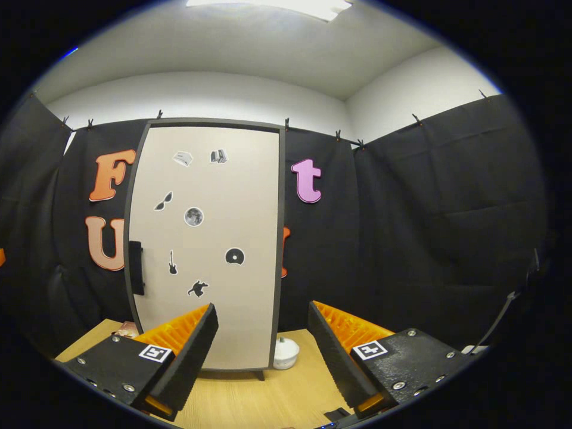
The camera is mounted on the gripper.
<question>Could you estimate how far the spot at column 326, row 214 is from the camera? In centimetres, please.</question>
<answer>132.6 centimetres</answer>
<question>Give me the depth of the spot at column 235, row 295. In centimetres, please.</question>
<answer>42.5 centimetres</answer>
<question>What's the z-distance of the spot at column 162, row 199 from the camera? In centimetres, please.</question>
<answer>39.0 centimetres</answer>
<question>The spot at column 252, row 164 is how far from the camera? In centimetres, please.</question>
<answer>47.7 centimetres</answer>
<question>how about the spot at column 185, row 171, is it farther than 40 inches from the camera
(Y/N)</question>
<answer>N</answer>
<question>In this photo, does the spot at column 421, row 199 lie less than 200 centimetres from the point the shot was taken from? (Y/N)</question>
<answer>Y</answer>
